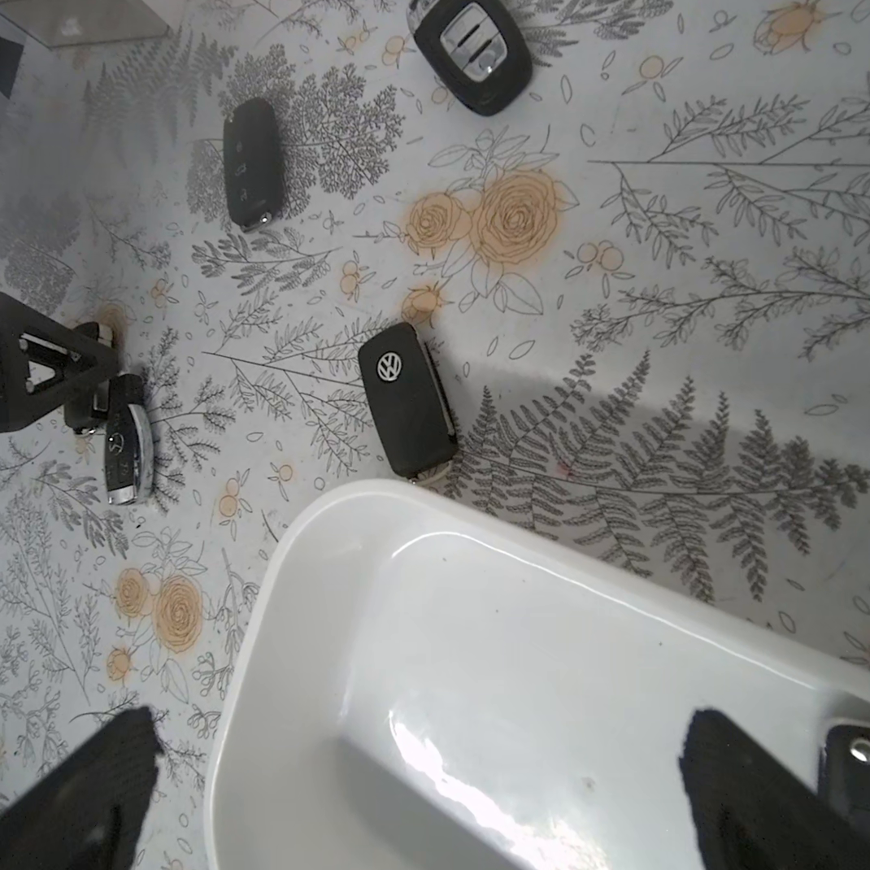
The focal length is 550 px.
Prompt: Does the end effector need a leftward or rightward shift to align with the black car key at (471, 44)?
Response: right

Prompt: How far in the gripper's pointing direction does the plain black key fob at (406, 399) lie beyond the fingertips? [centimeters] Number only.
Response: 15.9

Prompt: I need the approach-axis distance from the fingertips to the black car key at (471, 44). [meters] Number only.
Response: 0.237

